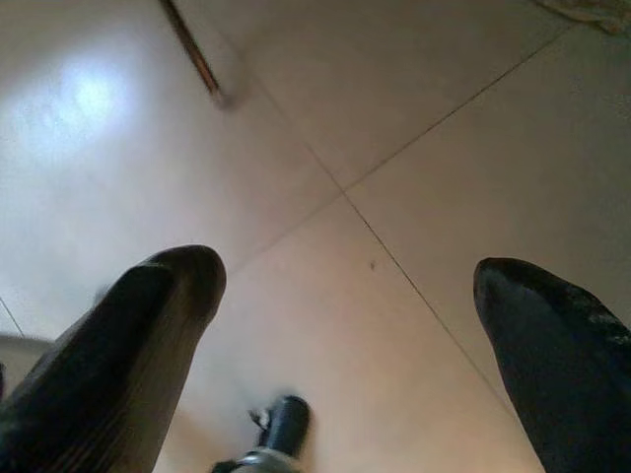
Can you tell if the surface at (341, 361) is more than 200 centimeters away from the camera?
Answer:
no
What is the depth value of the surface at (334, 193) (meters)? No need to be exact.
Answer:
0.69 meters
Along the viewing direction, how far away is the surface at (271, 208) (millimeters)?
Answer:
691 millimeters
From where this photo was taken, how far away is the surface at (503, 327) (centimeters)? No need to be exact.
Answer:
9 centimeters
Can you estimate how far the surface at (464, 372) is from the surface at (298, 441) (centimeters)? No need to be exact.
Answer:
30 centimeters
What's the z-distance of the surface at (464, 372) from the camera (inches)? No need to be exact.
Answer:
26 inches
